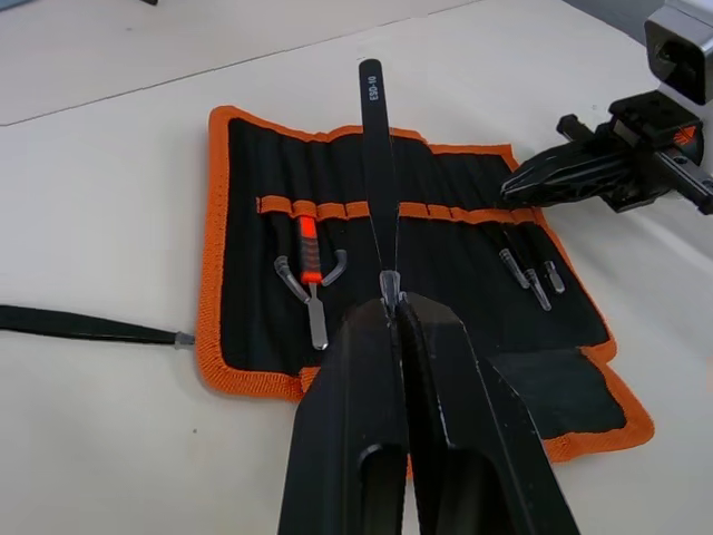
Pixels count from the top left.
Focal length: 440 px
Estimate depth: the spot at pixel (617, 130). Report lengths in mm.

259 millimetres

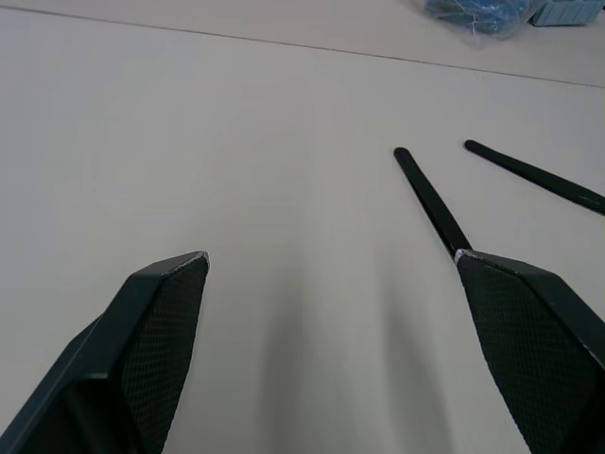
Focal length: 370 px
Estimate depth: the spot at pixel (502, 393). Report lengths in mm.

80 millimetres

